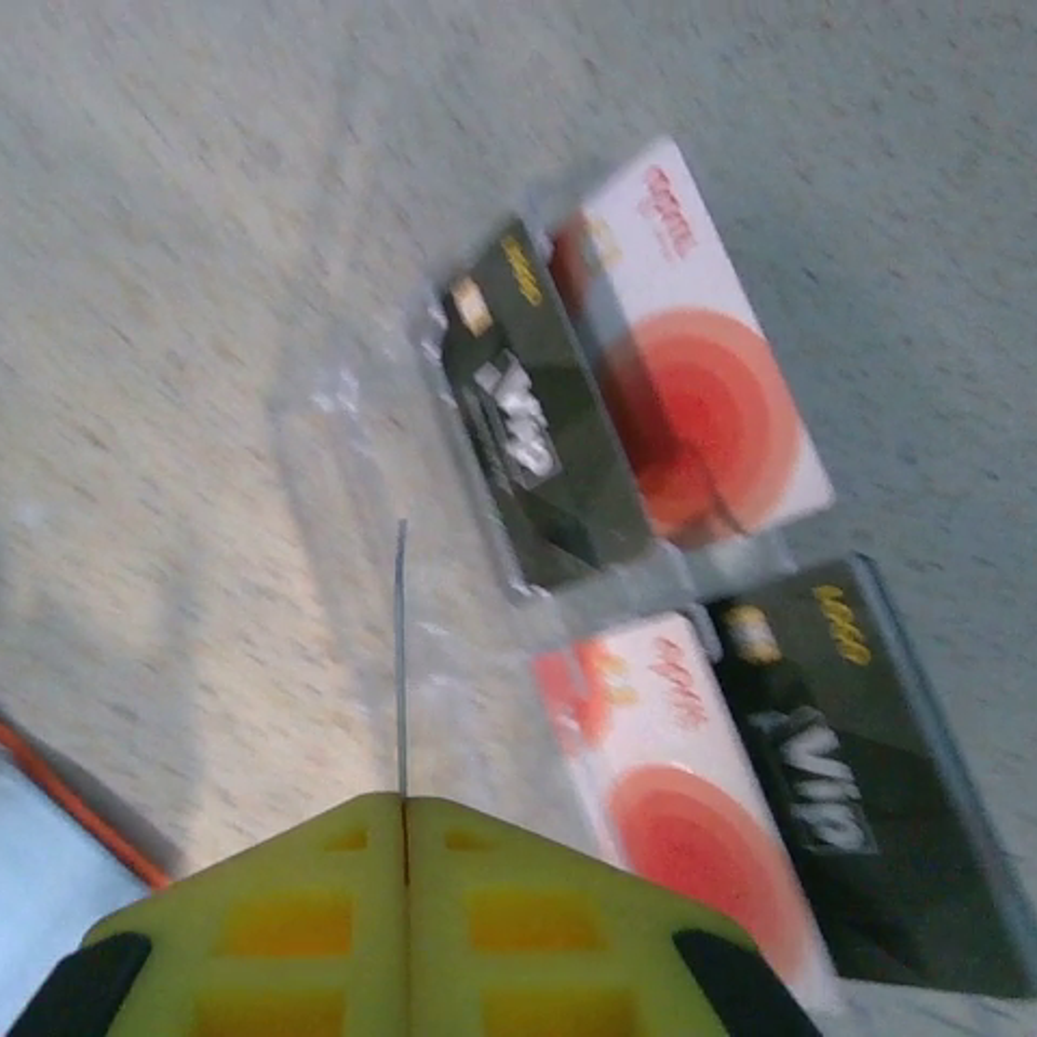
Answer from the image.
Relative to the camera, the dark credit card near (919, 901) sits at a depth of 16.2 centimeters.
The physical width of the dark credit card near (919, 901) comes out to 4.0 centimeters.
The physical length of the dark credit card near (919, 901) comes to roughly 8.3 centimeters.
